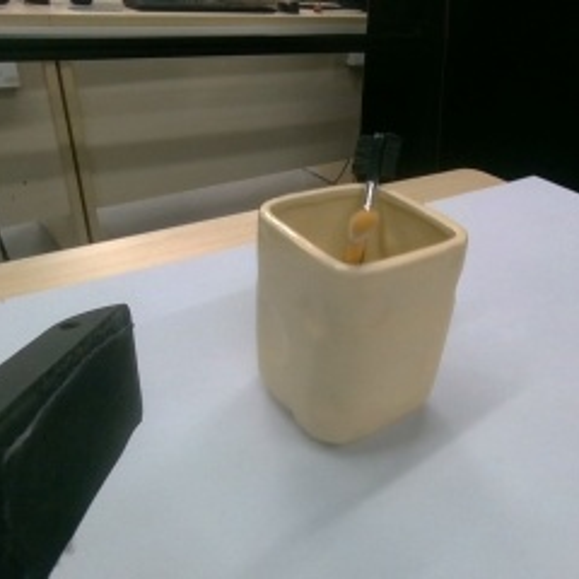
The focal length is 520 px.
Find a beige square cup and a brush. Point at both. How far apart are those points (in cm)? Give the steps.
Beige square cup: at (351, 319), depth ≈ 22.2 cm
Brush: at (375, 155), depth ≈ 28.4 cm
Gap in the image plane ≈ 8.7 cm
Depth gap = 28.4 - 22.2 = 6.2 cm
Total distance = √(gap in the image plane² + depth gap²) = √(8.7² + 6.2²) = 10.7 cm
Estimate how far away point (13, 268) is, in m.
0.432
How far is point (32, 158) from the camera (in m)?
1.287
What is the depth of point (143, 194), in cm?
152.3
